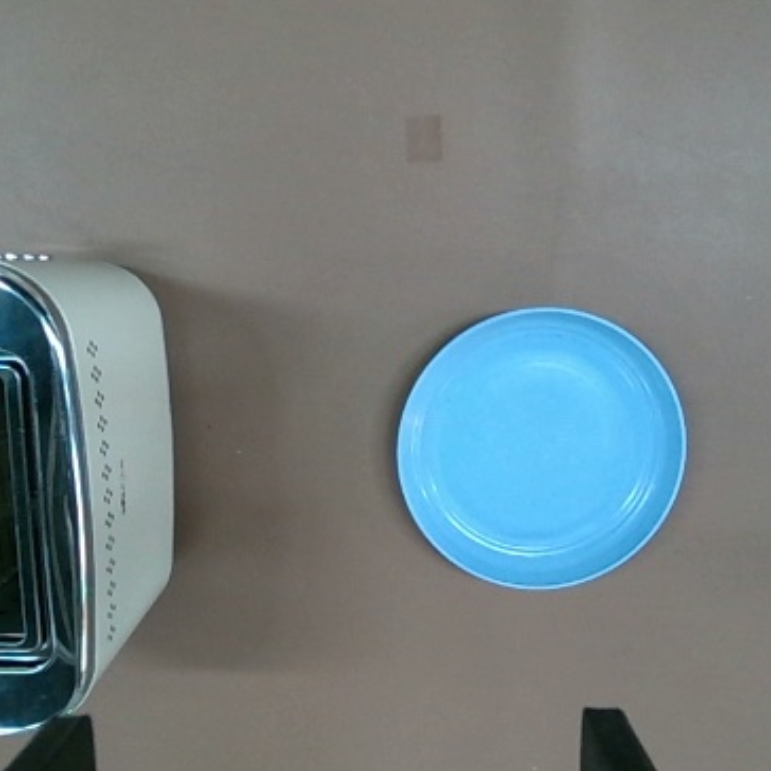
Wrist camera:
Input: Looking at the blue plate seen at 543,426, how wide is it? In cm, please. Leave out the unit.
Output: 19.8
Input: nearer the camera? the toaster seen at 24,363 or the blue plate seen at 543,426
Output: toaster
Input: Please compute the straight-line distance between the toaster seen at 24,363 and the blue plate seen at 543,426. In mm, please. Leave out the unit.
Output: 338
